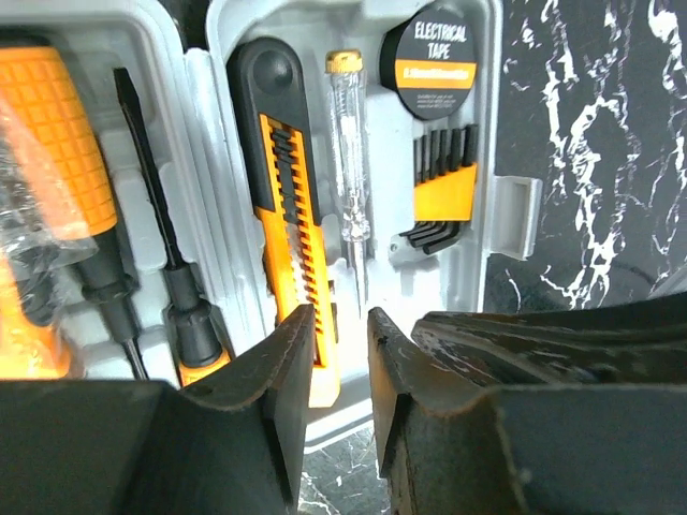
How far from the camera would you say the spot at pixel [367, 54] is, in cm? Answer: 17.2 centimeters
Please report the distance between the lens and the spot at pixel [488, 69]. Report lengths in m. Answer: 0.181 meters
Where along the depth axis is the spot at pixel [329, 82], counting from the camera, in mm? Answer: 153 millimeters
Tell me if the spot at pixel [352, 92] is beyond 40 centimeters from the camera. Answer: no
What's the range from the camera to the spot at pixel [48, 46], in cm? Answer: 11.3 centimeters
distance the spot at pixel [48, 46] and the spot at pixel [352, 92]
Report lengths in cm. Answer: 9.4 centimeters
